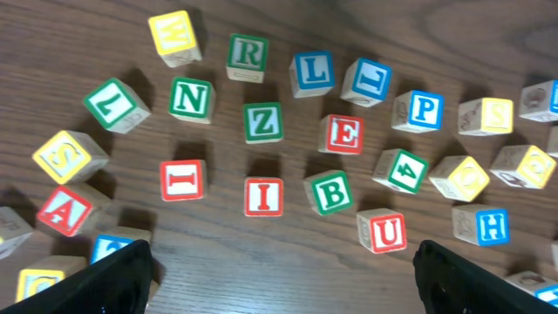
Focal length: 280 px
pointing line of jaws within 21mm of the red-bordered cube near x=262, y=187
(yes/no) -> no
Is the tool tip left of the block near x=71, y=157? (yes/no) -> no
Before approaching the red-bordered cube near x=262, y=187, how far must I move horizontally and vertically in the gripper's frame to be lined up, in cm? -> 1cm to the left; 5cm down
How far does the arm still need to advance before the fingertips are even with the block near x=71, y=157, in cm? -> 12cm
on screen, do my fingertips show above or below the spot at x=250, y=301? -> above
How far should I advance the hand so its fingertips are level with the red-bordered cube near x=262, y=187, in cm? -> 12cm
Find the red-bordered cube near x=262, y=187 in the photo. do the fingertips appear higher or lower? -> lower
